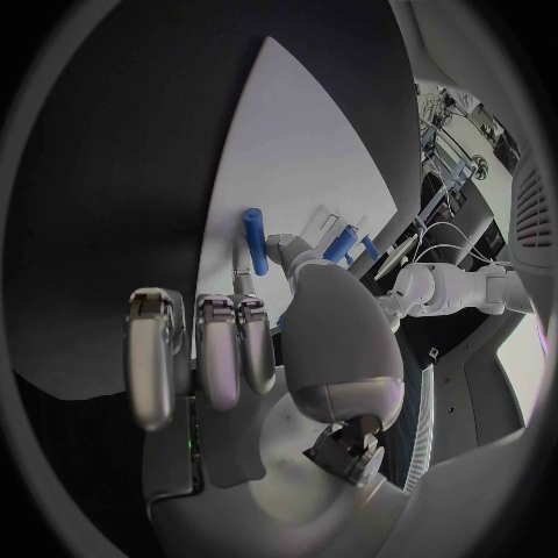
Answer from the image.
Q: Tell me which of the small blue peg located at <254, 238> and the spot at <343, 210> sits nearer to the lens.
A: the small blue peg located at <254, 238>
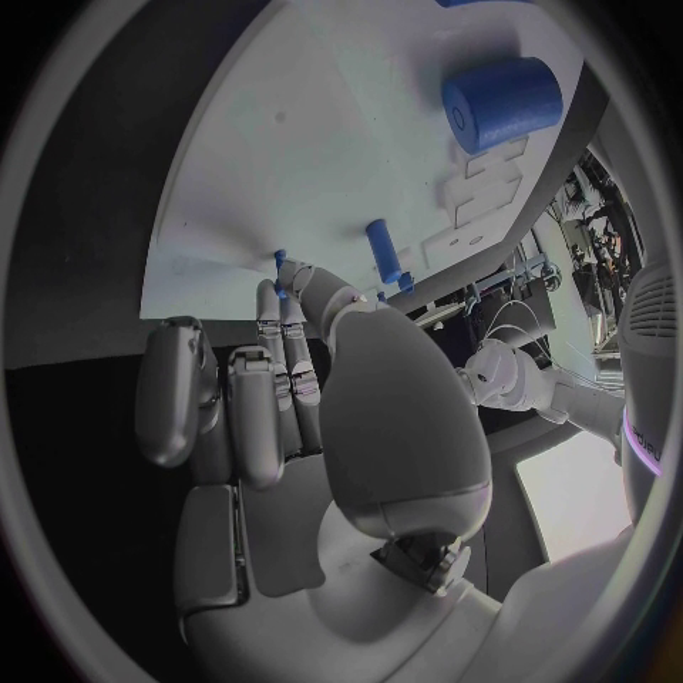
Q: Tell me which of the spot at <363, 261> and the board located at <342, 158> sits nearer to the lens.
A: the board located at <342, 158>
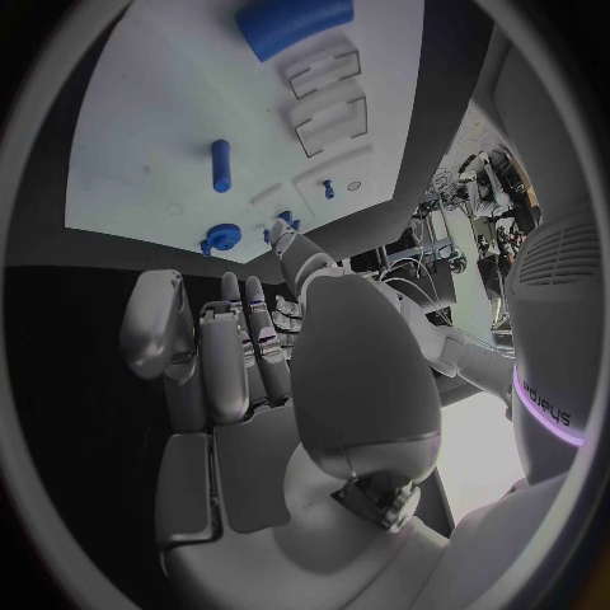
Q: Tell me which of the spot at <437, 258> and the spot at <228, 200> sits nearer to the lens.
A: the spot at <228, 200>
